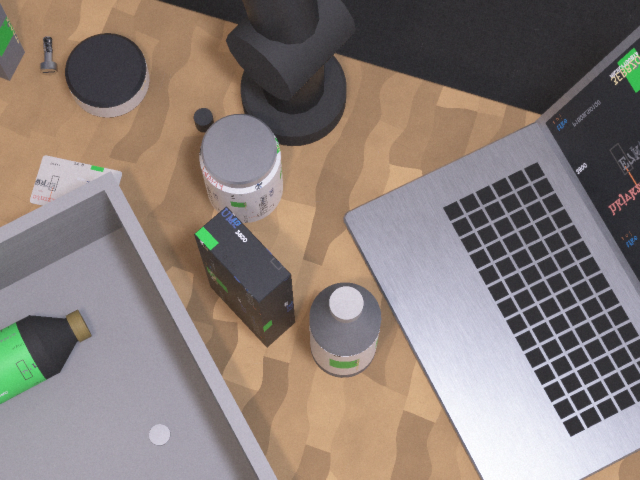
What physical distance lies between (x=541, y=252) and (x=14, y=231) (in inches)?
20.52

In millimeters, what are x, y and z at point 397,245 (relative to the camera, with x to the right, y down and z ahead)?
(79, 6, 1333)

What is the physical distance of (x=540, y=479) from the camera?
1.264 metres

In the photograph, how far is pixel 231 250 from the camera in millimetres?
1152

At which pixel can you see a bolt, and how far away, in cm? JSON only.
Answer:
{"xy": [48, 58], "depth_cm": 139.2}

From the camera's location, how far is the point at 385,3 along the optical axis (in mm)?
2107

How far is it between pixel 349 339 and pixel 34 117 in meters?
0.447

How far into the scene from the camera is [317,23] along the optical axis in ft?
3.974

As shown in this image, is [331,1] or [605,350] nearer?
[331,1]

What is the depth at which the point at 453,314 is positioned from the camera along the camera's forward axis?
131.2 centimetres

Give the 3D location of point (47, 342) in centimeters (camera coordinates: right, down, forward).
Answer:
(-26.0, 9.8, 125.3)

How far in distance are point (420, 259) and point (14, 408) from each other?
431mm

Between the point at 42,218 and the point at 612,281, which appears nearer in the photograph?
the point at 42,218

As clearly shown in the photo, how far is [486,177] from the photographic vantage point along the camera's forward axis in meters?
1.355

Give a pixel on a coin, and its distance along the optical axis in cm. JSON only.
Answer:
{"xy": [159, 434], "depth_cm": 128.4}

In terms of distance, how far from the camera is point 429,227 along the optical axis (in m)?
1.339

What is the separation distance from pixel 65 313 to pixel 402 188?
14.40 inches

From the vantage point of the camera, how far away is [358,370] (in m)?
1.287

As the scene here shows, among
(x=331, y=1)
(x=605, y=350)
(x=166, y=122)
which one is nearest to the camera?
(x=331, y=1)
